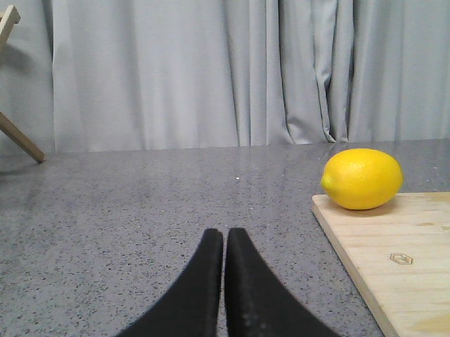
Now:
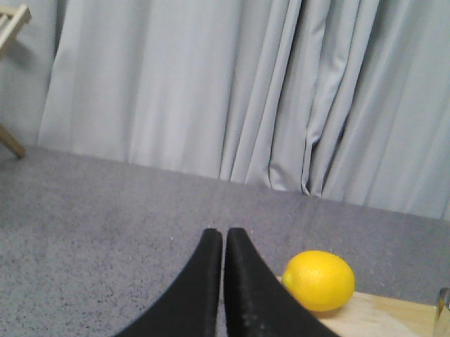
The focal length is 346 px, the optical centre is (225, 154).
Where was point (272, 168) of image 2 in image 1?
[290, 124]
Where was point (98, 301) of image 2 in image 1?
[136, 245]
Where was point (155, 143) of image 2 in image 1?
[168, 124]
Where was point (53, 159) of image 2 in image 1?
[73, 158]
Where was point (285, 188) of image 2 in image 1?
[308, 141]
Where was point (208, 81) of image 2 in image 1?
[205, 46]
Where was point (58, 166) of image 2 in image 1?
[77, 162]
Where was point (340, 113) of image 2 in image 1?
[346, 46]
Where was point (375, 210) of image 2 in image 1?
[409, 141]
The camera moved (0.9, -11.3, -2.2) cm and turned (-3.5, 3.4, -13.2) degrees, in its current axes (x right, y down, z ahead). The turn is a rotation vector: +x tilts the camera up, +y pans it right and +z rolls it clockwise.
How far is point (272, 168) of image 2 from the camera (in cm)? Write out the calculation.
In image 1: (290, 124)
Lens distortion: small
Without the rotation = (290, 124) rotated by (3.5, -3.4, 13.2) degrees = (277, 116)
Shift in y = 116 - 168 = -52 px
Pixels from centre = 116 - 154 = -38 px
Depth = (focal length * move down - pixels from centre * move ahead) / shift = (346 * (-11.3) - (-38) * (-2.2)) / (-52) = (-3909.8 - 83.6) / (-52) = -3993.4 / (-52) = 76.8 cm
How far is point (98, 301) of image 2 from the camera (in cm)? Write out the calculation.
In image 1: (136, 245)
Lens distortion: small
Without the rotation = (136, 245) rotated by (3.5, -3.4, 13.2) degrees = (99, 199)
Shift in y = 199 - 301 = -102 px
Pixels from centre = 199 - 154 = 45 px
Depth = (focal length * move down - pixels from centre * move ahead) / shift = (346 * (-11.3) - 45 * (-2.2)) / (-102) = (-3909.8 - (-99)) / (-102) = -3810.8 / (-102) = 37.4 cm
